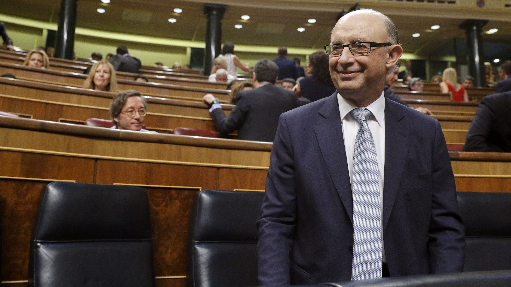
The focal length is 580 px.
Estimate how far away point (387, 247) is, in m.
1.428
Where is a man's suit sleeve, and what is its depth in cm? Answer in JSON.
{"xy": [277, 213], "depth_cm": 149.1}
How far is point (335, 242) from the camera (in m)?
1.435
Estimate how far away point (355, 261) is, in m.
1.417
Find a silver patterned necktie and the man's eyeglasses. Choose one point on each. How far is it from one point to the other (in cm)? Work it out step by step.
Silver patterned necktie: at (365, 203), depth ≈ 143.9 cm
Man's eyeglasses: at (353, 48), depth ≈ 150.7 cm
Difference across the image ≈ 39.2 cm
Depth difference = 150.7 - 143.9 = 6.8 cm
Distance = √(difference across the image² + depth difference²) = √(39.2² + 6.8²) = 39.8 cm
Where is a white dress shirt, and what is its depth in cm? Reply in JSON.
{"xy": [375, 133], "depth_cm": 155.3}
